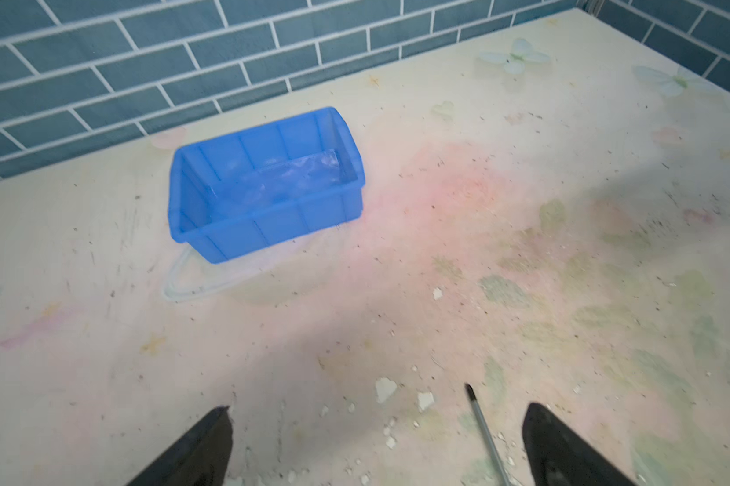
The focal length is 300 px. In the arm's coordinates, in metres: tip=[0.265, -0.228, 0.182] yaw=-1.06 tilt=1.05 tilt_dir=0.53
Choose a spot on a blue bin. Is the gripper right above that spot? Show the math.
Blue bin: pixel (269, 183)
Spot straight below the gripper: (382, 427)
Offset right in the image: about -0.138 m
Offset up in the image: about 0.247 m
Image right, in the arm's axes = (cos(yaw), sin(yaw)) = (cos(-1.06), sin(-1.06)) = (0.489, -0.872)
Image up, in the arm's axes = (-sin(yaw), cos(yaw)) = (0.872, 0.489)
Move = offset right * image right + offset up * image up = -0.138 * (0.489, -0.872) + 0.247 * (0.872, 0.489) = (0.148, 0.241) m
New position = tip + move = (0.265, -0.228) + (0.148, 0.241) = (0.413, 0.013) m
Length of the move = sqrt(0.148^2 + 0.241^2) = 0.283 m
Lined up (within 0.02 m)? 0.283 >= 0.02, so no
